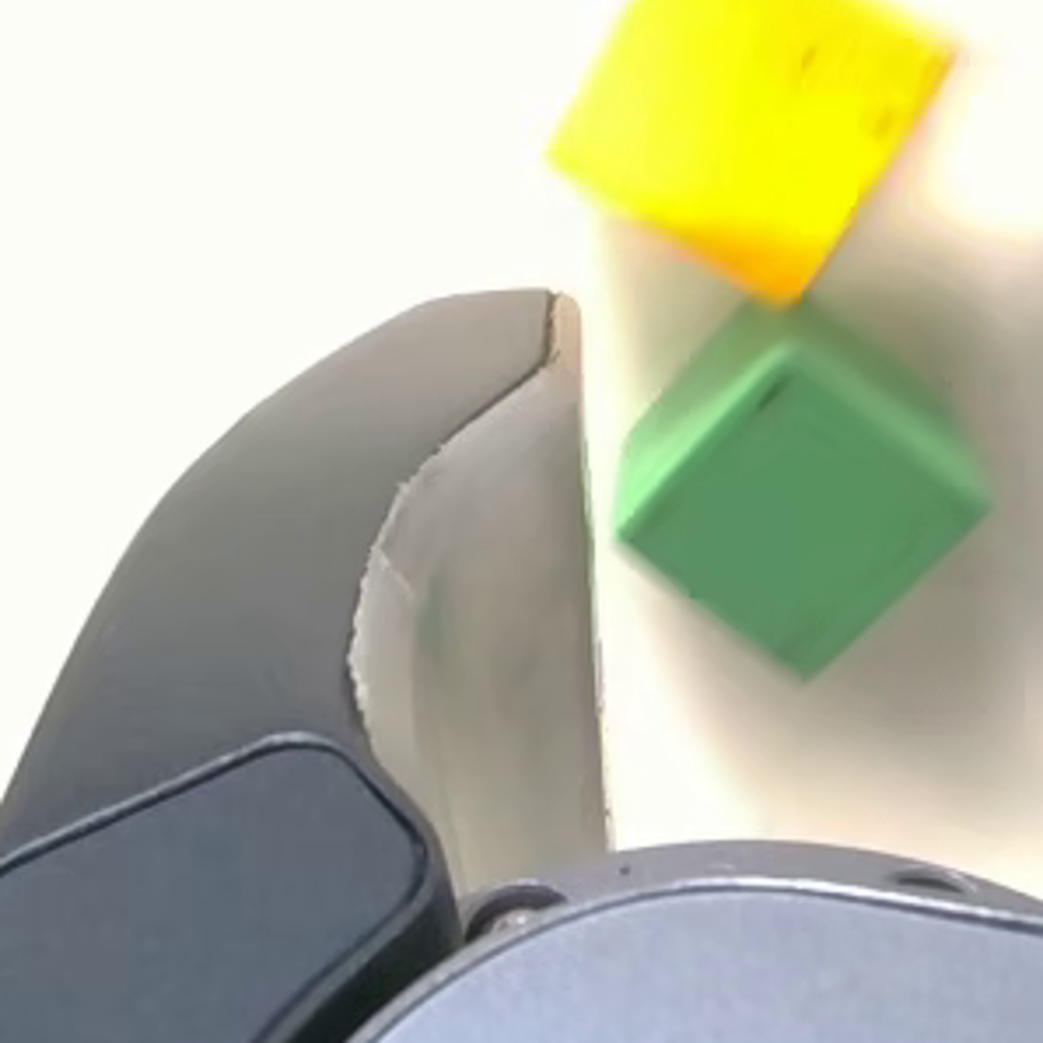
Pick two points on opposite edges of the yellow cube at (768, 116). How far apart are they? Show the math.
True size ≈ 3.9 cm
Edges: (621, 24), (873, 182)
Size in the image = √((873 - 621)² + (182 - 24)²) = 297 px
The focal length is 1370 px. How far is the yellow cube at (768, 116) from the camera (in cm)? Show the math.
Depth = focal length · true size / size in the image = 1370 · 3.9 / 297 = 18.0 cm
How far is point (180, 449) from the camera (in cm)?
25.1
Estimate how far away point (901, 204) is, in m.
0.22
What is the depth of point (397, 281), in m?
0.23
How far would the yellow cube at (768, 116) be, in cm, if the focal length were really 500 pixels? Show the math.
Depth = focal length · true size / size in the image = 500 · 3.9 / 297 = 6.6 cm
